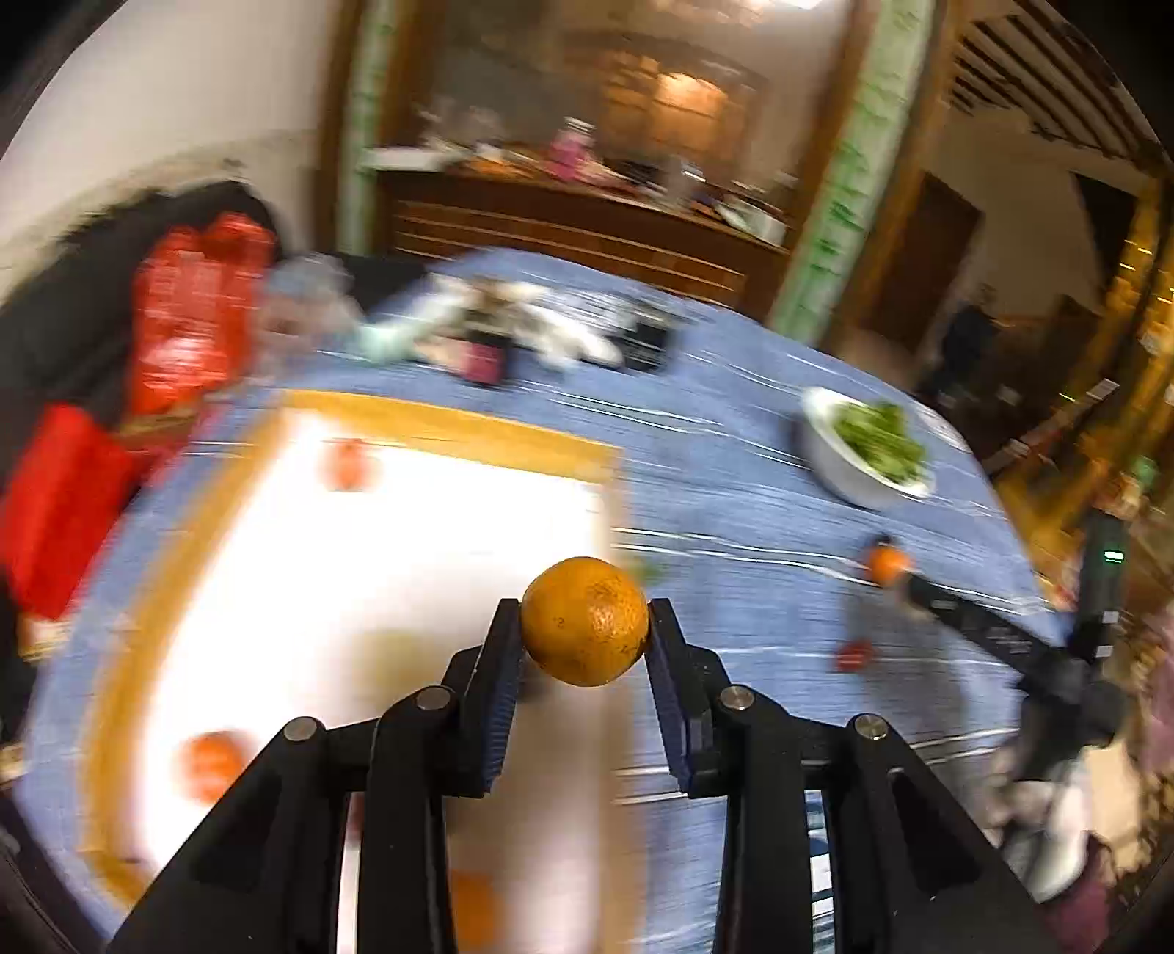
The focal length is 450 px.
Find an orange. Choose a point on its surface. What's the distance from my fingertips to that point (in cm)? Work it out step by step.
Where the fingertips would meet: at (584, 611), depth ≈ 13.1 cm
Orange: at (585, 614), depth ≈ 10.8 cm
Ahead = object depth - fingertip depth = 10.8 - 13.1 = -2.3 cm
Right of the fingertips ≈ 0.0 cm
Down from the fingertips ≈ -0.5 cm
Distance = √(ahead² + right² + down²) = √((-2.3)² + 0.0² + (-0.5)²) = 2.4 cm
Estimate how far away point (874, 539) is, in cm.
33.7
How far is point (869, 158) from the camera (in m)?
0.825
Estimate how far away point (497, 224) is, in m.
1.034
